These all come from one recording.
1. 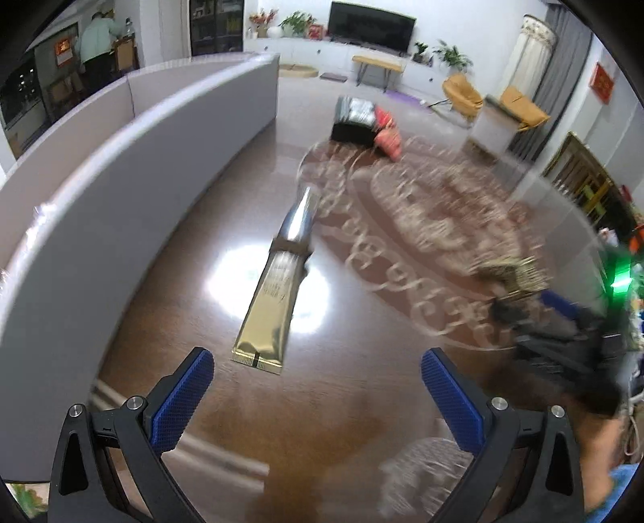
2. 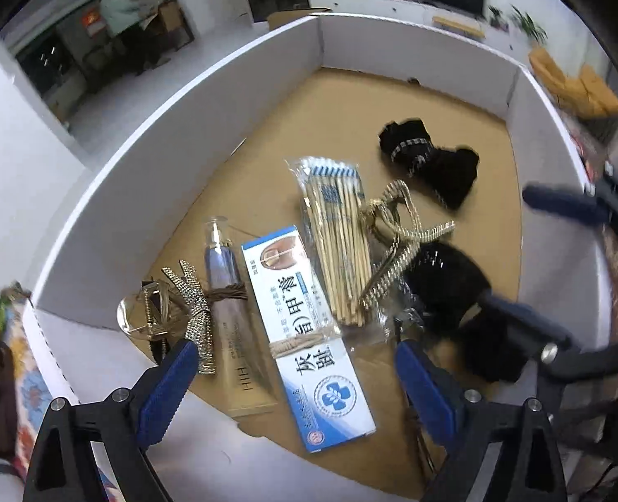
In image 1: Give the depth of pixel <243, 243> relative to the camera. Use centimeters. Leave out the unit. 17.8
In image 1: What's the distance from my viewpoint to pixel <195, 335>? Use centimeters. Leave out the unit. 13.9
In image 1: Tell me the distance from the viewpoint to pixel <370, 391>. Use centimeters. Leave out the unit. 13.0
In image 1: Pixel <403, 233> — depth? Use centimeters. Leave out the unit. 20.1
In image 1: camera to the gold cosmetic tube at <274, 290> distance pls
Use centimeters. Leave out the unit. 14.9
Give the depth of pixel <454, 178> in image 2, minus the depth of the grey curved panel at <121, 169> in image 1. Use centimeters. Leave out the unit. 8.1
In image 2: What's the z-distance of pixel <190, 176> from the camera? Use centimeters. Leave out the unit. 22.6
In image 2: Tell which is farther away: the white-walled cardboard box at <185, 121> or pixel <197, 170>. pixel <197, 170>
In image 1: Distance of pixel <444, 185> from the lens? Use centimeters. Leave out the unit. 25.0
